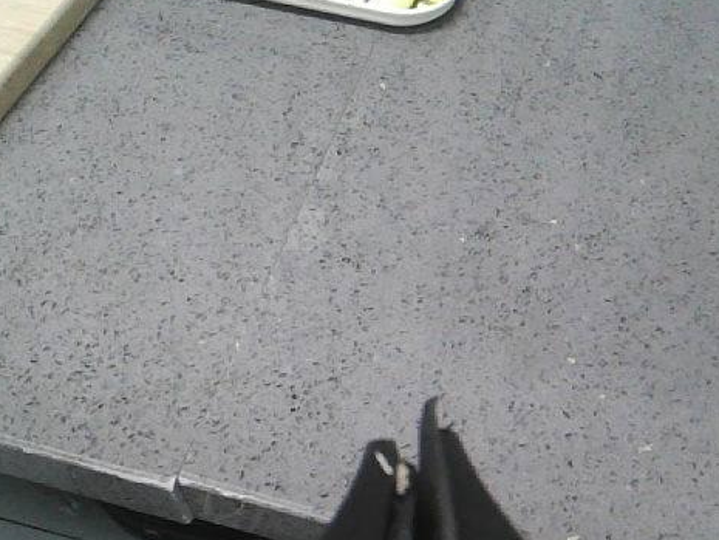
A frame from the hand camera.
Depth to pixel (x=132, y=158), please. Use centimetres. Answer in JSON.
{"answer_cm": 37.0}

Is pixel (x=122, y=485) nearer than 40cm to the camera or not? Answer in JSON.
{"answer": true}

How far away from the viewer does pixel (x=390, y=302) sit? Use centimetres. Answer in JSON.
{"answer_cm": 31.7}

